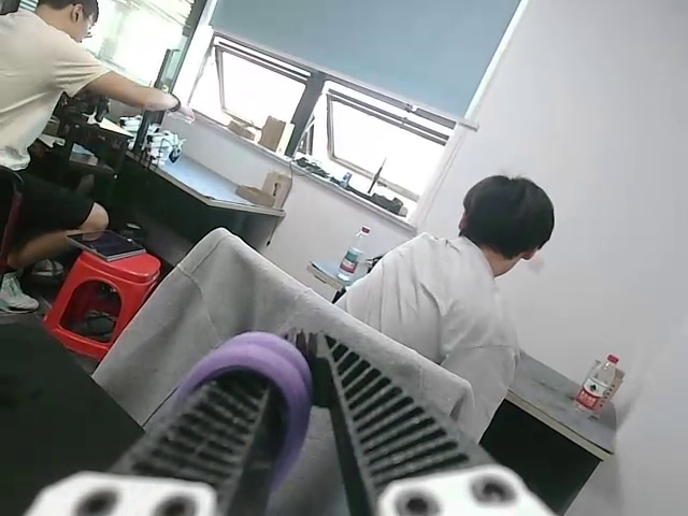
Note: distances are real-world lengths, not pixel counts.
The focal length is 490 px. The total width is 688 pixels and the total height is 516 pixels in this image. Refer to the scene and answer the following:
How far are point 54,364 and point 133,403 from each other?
13.9 cm

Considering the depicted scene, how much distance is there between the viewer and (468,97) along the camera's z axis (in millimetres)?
2335

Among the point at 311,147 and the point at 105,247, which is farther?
the point at 311,147

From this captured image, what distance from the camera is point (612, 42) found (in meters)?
2.002

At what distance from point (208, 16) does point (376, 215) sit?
6.051 ft

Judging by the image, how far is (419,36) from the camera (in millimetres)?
2483

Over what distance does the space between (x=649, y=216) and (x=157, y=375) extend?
1.907 m

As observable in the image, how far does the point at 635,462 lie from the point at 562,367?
0.440 m

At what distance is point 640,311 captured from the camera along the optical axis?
1.857m

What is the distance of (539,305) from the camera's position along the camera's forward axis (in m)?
2.029

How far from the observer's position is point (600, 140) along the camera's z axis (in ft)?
6.578

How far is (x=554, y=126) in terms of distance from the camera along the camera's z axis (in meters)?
2.096

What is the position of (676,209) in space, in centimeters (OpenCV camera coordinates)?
(129.2, -16.8, 185.2)

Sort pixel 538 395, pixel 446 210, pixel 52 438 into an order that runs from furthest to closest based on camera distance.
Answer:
pixel 446 210
pixel 538 395
pixel 52 438

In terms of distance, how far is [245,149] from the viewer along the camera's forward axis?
9.839ft

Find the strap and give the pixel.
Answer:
[253,371]

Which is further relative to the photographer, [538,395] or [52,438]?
[538,395]

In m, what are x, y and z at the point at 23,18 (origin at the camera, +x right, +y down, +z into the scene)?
(-0.965, -0.721, 1.488)
